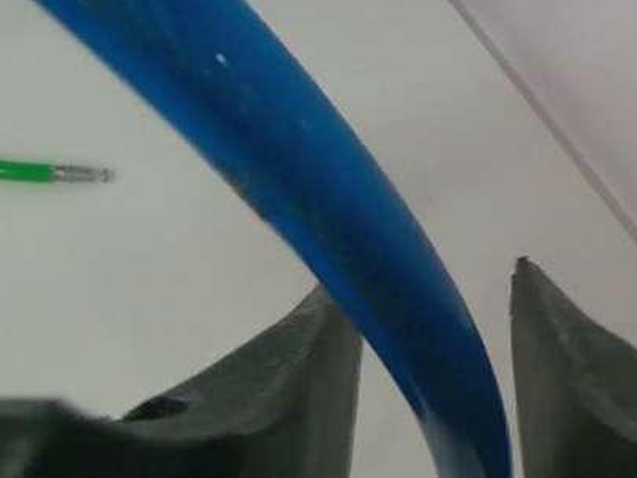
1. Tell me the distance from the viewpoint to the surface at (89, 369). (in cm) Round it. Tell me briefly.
Along the camera's viewing axis, the surface at (89, 369) is 44 centimeters out.
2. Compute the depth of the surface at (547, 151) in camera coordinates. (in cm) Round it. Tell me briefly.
Measured from the camera, the surface at (547, 151) is 64 centimeters away.
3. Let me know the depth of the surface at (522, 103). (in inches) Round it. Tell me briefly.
The camera is separated from the surface at (522, 103) by 26 inches.
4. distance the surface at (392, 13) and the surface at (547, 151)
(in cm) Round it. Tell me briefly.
Measured in 3D, the distance from the surface at (392, 13) to the surface at (547, 151) is 21 centimeters.
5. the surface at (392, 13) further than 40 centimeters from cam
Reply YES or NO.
YES
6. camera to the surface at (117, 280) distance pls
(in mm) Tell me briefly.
Measured from the camera, the surface at (117, 280) is 468 millimeters away.
